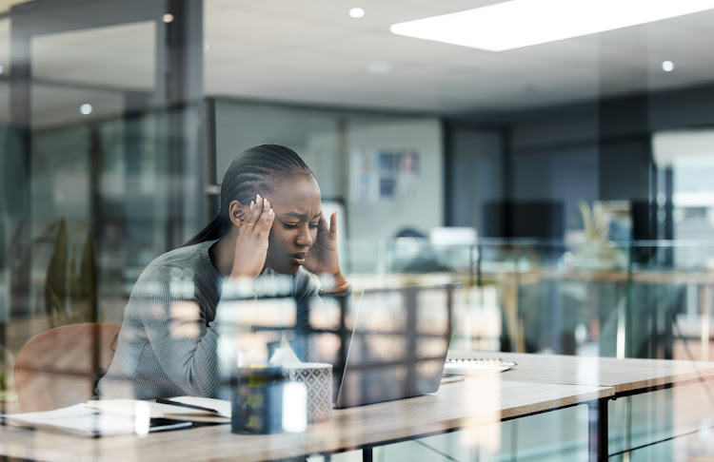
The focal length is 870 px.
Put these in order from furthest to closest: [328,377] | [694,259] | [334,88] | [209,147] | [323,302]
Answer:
[334,88] > [694,259] > [209,147] > [323,302] > [328,377]

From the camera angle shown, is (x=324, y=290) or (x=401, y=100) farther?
(x=401, y=100)

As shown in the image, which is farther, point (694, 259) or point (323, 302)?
point (694, 259)

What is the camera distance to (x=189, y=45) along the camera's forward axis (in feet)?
9.35

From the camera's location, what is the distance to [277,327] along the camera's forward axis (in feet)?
5.48

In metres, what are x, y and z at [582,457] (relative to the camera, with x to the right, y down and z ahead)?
(0.43, 0.44, 1.68)

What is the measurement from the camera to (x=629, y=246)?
3.43 metres

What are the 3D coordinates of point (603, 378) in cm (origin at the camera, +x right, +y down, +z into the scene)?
(42, 25, 149)

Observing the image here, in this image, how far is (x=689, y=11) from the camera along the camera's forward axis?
2.71 meters

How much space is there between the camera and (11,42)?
2719 millimetres

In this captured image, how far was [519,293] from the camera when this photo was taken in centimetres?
432

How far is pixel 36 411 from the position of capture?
4.03ft

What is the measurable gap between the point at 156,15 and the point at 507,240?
499 cm

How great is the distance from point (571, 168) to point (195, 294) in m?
5.99

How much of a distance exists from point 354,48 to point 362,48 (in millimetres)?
40

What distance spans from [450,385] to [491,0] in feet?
4.66

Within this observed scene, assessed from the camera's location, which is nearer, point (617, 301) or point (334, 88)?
point (617, 301)

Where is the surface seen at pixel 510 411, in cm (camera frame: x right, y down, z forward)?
(22, 26, 124)

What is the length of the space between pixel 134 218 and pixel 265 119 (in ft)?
6.90

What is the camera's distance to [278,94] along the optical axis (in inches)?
223

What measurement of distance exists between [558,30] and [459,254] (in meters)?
1.52

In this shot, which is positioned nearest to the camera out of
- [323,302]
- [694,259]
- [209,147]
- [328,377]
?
[328,377]

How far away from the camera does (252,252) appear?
4.80 ft
